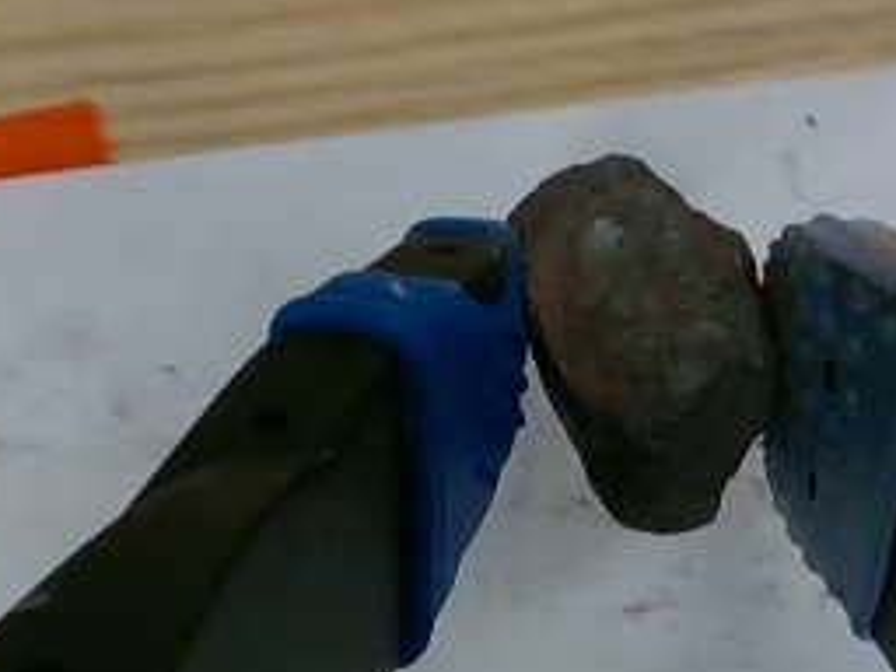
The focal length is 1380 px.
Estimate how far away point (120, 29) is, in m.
0.132
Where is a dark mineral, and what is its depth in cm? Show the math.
Pixel: (645, 316)
Edge pixels: (540, 368), (765, 315)
Apparent size = √((765 - 540)² + (368 - 315)²) = 231 px
Real size ≈ 2.2 cm
Depth = focal length × real size / apparent size = 1380 × 2.2 / 231 = 13.1 cm
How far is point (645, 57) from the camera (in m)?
0.130
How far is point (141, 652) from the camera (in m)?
0.078
